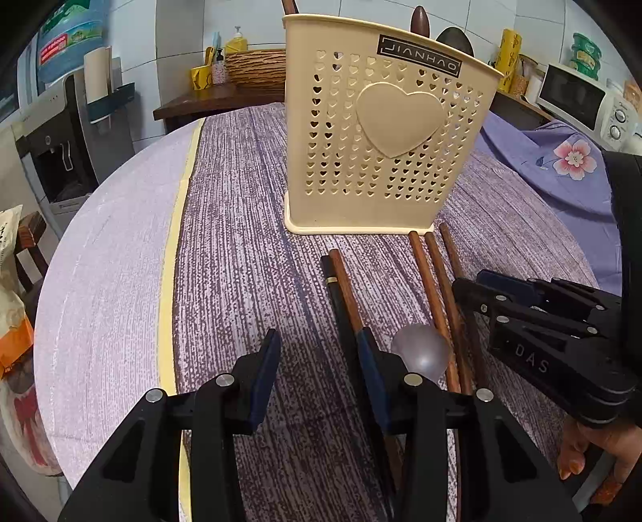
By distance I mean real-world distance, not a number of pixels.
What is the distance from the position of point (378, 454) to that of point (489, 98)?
0.728 feet

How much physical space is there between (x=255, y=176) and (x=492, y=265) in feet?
0.833

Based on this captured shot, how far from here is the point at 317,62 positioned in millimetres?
92

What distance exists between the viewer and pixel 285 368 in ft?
0.411

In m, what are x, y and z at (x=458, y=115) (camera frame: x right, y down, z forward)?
(0.088, -0.100, 0.117)

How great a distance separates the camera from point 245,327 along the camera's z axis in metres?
0.138

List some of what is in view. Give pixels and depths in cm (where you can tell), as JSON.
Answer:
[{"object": "black chopstick", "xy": [339, 297], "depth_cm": 15.2}, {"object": "metal spoon", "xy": [421, 347], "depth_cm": 13.7}, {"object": "microwave", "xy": [582, 105]}, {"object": "cream perforated utensil holder", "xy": [385, 137], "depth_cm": 13.1}, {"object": "water dispenser", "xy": [56, 133]}, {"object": "purple streaked cloth", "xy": [249, 249], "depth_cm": 17.6}]

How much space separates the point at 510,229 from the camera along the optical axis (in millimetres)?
236

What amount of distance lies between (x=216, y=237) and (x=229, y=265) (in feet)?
0.104

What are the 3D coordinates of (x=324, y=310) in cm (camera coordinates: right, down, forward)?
(0.2, 2.5, 15.0)

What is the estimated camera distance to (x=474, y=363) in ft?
0.426

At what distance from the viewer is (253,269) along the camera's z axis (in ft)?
0.544

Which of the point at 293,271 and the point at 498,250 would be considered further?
the point at 498,250

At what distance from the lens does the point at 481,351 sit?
0.448ft

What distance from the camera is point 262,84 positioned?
573 millimetres

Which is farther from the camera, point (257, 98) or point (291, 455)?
point (257, 98)

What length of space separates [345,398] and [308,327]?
47 mm

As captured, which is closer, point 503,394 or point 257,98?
point 503,394
